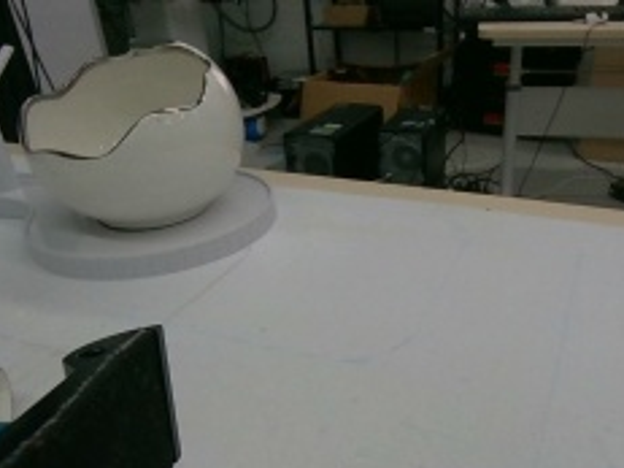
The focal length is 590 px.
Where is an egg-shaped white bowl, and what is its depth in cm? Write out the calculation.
Location: (133, 136)
Edge pixels: (33, 171), (238, 112)
Apparent span = sqrt((238 - 33)^2 + (171 - 112)^2) = 213 px
Real span: about 12.6 cm
Depth = focal length * real span / apparent span = 590 * 12.6 / 213 = 34.9 cm
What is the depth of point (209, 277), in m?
0.354
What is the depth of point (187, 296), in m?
0.336
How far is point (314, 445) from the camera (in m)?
0.233
